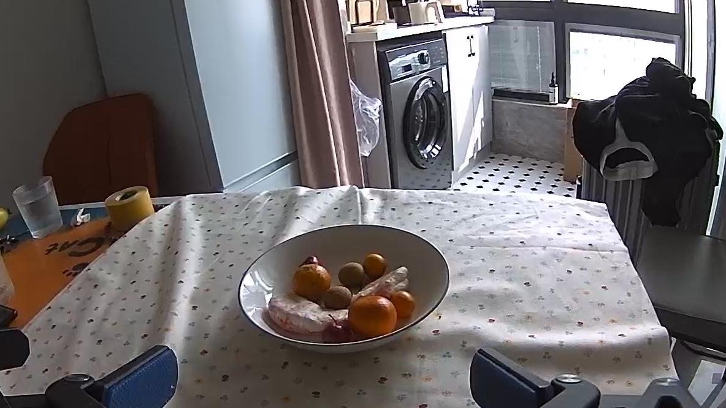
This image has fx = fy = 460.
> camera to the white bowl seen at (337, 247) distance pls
It's about 51.9 cm away.
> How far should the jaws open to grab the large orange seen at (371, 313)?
I'd say 4.2 cm.
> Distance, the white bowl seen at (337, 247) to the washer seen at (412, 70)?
Best guess: 159.0 cm.
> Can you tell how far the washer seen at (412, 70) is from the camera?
I'd estimate 187.1 cm.
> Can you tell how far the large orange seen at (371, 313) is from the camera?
That's 38.5 cm.
